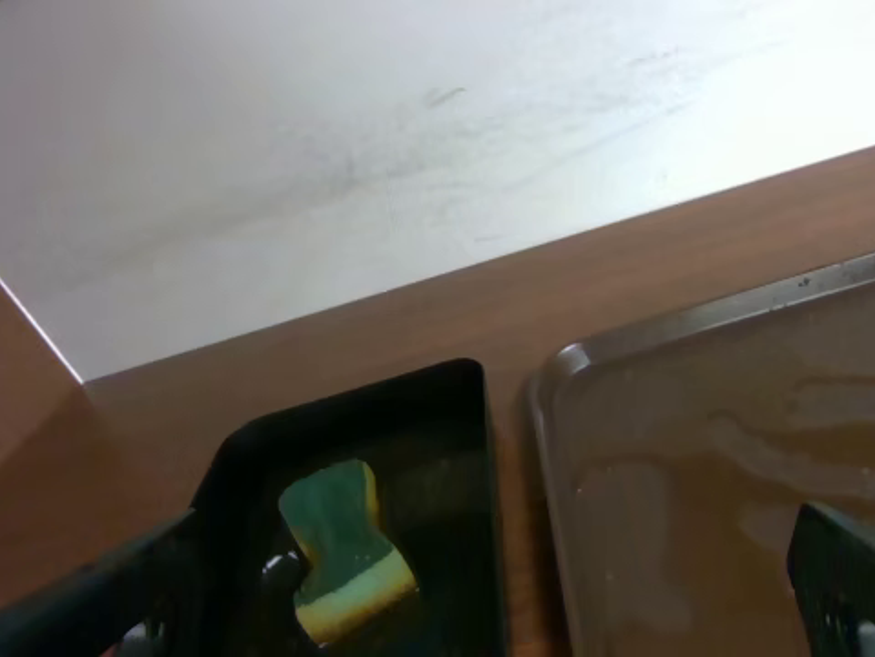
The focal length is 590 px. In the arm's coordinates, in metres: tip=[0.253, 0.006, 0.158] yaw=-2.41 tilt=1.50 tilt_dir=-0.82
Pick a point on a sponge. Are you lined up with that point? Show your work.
Sponge: pixel (360, 581)
Spot straight below the gripper: below the picture
Offset right in the picture ≈ -0.115 m
Offset up in the picture ≈ 0.117 m
Picture right, in the arm's axes = (cos(yaw), sin(yaw)) = (cos(-2.41), sin(-2.41)) = (-0.744, -0.668)
Picture up, in the arm's axes = (-sin(yaw), cos(yaw)) = (0.668, -0.744)
Move = offset right * picture right + offset up * picture up = -0.115 * (-0.744, -0.668) + 0.117 * (0.668, -0.744) = (0.164, -0.010) m
Goal = tip + move = (0.253, 0.006) + (0.164, -0.010) = (0.417, -0.004) m
Length of the move = sqrt(0.164^2 + (-0.010)^2) = 0.164 m
Lined up (within 0.02 m)? 0.164 >= 0.02, so no
